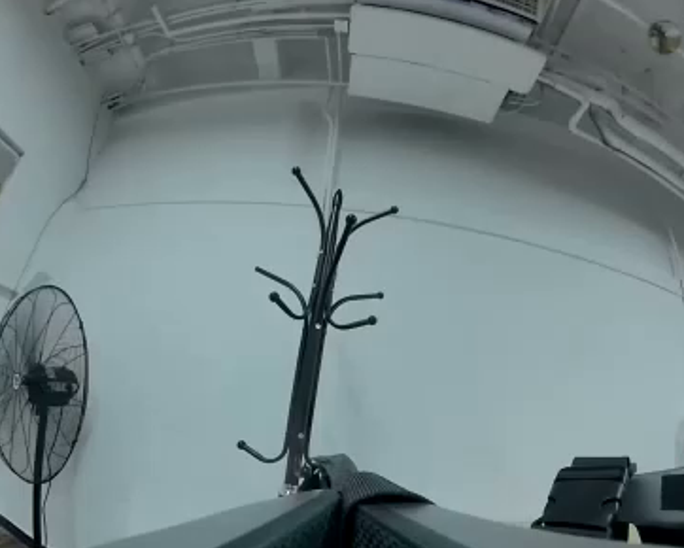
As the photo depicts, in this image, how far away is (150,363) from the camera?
1185mm

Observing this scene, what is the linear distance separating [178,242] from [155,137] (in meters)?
1.103

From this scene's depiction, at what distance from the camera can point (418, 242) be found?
149.9 centimetres

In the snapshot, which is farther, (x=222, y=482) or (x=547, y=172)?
(x=547, y=172)

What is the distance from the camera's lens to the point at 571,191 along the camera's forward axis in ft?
5.735

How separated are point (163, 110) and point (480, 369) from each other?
9.473ft

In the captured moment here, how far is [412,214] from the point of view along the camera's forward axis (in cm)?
158.1

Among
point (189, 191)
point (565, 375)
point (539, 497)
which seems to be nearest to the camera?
point (539, 497)

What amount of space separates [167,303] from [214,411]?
24.22 inches

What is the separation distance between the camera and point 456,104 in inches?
67.15

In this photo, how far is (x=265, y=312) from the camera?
130.7cm

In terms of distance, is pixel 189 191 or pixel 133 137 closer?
pixel 189 191

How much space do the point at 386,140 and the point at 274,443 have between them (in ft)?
6.070

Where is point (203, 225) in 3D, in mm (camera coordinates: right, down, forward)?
(-767, -294, 1551)

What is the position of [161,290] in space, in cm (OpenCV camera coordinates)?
(-94.1, 4.5, 137.0)

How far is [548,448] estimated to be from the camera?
100.8cm

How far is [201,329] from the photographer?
1266mm

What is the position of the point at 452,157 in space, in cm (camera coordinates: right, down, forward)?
(69.2, -76.6, 179.8)

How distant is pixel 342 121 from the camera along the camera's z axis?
193.0 cm

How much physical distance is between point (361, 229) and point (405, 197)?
1.113ft

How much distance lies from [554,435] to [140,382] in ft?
6.708

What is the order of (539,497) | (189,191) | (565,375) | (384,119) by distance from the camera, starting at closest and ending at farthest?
1. (539,497)
2. (565,375)
3. (189,191)
4. (384,119)

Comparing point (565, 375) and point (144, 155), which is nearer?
point (565, 375)
